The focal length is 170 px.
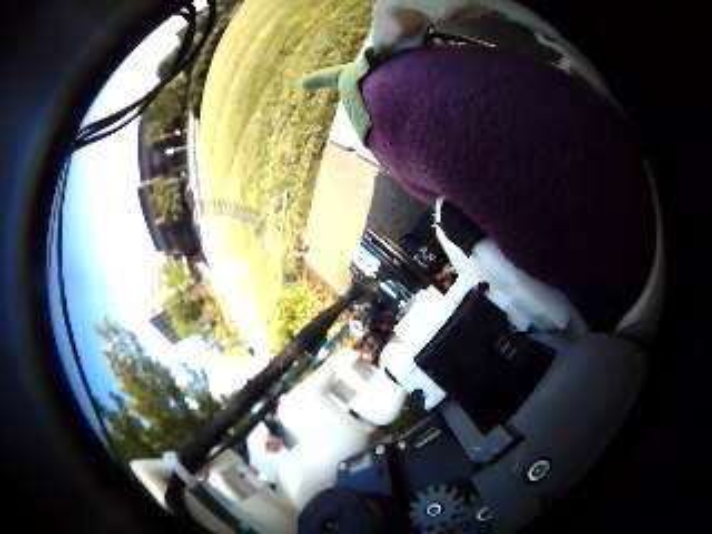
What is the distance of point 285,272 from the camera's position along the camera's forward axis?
2.835 meters

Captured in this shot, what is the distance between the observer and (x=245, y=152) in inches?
91.61

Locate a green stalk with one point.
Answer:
(339, 85)

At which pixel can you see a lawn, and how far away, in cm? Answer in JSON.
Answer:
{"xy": [268, 134], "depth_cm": 174.6}

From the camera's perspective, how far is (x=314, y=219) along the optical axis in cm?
178.1

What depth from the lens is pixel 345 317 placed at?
211.5cm

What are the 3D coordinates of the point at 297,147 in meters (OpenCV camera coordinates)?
(-0.598, -1.207, 1.499)

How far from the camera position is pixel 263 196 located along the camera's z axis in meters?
2.393

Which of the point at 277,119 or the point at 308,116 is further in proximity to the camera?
the point at 277,119

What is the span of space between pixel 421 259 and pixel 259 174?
2825 mm

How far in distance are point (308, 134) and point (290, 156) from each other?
1.311 ft

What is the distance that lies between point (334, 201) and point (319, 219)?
1.059 ft

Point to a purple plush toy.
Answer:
(501, 156)

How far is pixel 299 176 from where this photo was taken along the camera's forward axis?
164.3 centimetres

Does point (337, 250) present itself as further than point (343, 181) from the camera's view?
Yes

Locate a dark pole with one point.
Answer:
(268,377)

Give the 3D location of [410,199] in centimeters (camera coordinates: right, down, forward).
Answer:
(37.6, -42.5, 105.1)

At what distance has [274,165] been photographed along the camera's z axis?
6.191ft

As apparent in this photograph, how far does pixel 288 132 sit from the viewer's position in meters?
1.495

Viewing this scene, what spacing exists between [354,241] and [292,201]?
3.236 feet

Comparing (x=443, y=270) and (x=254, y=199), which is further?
(x=254, y=199)
